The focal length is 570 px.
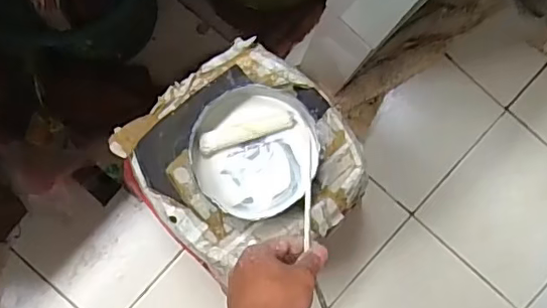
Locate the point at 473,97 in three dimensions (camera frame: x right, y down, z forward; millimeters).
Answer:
(414, -116, 1211)

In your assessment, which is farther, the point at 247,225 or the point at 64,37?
the point at 64,37

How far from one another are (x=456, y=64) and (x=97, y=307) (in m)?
0.896

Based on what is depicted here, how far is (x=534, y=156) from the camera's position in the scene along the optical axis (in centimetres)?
120.5

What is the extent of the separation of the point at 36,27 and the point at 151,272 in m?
0.522

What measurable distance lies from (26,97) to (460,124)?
2.880 ft

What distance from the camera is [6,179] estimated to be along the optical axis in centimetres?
111.6

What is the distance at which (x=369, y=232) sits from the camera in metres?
1.175

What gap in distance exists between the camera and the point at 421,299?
1155 mm

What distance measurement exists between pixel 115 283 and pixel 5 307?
231 mm

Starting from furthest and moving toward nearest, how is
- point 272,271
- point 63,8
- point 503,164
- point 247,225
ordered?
point 503,164
point 63,8
point 247,225
point 272,271

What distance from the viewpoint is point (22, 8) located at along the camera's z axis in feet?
3.451

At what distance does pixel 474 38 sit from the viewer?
1214 mm

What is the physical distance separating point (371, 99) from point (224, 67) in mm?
527

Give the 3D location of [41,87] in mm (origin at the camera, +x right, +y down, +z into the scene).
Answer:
(-455, -131, 1106)

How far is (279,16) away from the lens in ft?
3.724

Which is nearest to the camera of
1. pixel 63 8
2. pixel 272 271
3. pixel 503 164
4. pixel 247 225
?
pixel 272 271

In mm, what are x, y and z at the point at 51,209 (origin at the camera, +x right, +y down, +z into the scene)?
(-452, 114, 1131)

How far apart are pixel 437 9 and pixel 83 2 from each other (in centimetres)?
69.1

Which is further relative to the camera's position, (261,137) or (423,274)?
(423,274)

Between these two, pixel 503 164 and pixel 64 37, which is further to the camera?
pixel 503 164

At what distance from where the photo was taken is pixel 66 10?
1.067m

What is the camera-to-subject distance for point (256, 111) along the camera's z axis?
0.677 m
